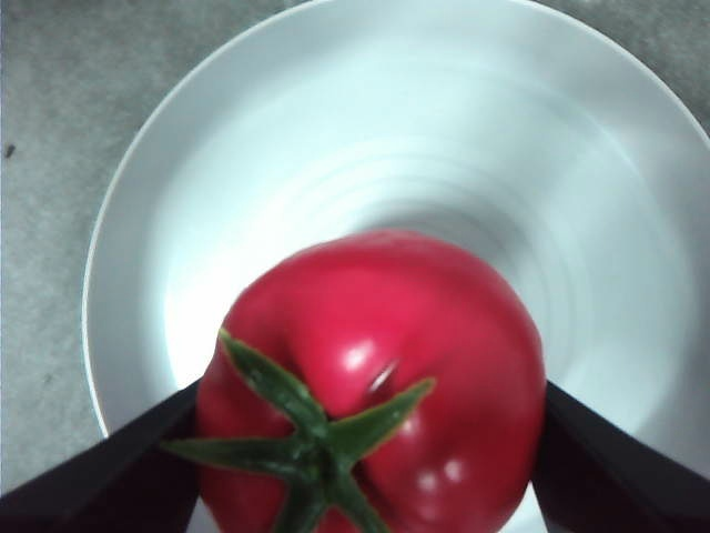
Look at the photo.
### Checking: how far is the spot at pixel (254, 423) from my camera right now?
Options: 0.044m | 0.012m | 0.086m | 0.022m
0.086m

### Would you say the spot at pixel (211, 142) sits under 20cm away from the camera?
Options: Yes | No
Yes

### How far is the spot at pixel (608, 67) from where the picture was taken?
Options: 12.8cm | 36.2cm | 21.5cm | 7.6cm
12.8cm

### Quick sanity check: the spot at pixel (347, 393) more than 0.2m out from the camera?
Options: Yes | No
No

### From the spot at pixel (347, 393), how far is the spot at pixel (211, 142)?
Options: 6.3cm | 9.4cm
9.4cm

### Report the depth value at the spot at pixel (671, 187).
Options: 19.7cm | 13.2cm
13.2cm

